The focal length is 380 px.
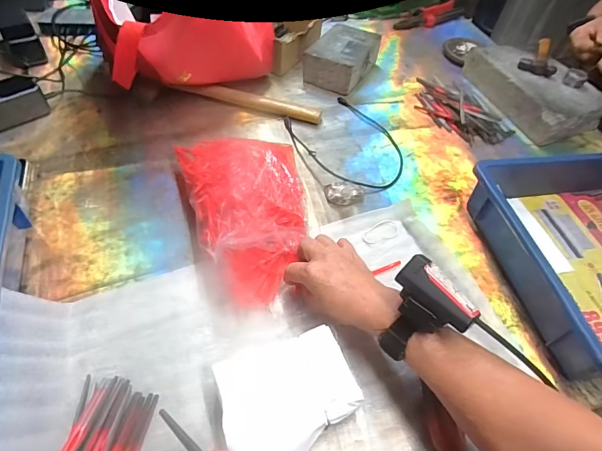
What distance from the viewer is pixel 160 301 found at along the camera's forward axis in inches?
17.14

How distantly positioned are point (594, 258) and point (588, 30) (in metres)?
0.478

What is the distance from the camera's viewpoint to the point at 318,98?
2.324 ft

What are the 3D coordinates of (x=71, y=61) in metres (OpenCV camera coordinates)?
(-0.433, -0.311, 0.716)

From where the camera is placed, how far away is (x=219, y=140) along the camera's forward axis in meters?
0.537

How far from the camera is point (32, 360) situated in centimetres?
36.5

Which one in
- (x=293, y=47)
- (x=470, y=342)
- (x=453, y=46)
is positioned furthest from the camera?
(x=453, y=46)

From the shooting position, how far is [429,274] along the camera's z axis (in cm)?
32.2

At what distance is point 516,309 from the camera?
460 mm

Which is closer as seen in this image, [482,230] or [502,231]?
[502,231]

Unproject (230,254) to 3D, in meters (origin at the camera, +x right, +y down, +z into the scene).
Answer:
(-0.083, 0.035, 0.450)

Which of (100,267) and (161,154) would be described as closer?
(100,267)

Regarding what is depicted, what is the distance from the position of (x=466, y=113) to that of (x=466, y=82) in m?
0.155

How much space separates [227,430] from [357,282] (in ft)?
0.576

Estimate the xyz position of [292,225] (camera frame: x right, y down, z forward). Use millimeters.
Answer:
(-10, 0, 458)

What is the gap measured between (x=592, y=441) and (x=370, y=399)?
19.2 centimetres

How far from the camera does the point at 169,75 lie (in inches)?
23.17

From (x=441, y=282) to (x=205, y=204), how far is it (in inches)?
11.30

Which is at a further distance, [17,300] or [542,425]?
[17,300]

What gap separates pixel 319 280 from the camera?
14.92 inches

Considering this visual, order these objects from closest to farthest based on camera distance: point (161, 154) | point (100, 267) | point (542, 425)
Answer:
1. point (542, 425)
2. point (100, 267)
3. point (161, 154)

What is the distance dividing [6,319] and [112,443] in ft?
0.514

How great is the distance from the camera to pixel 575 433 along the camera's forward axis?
0.802 ft
